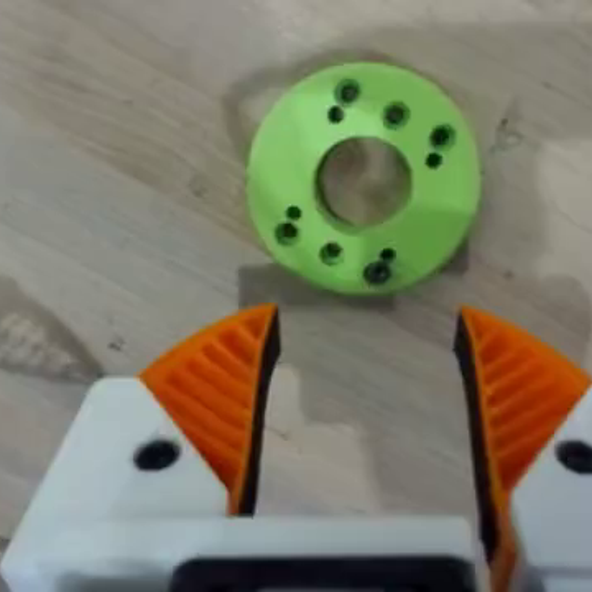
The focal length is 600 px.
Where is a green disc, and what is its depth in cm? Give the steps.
Pixel: (356, 99)
Edges: (247, 178), (479, 178)
Span in pixels = 479 − 247 = 232 px
True span ≈ 8.6 cm
Distance from the camera = focal length × true span ÷ span in pixels = 600 × 8.6 ÷ 232 = 22.2 cm
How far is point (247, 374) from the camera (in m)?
0.145
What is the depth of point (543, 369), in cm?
14.5
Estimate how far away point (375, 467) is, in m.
0.283
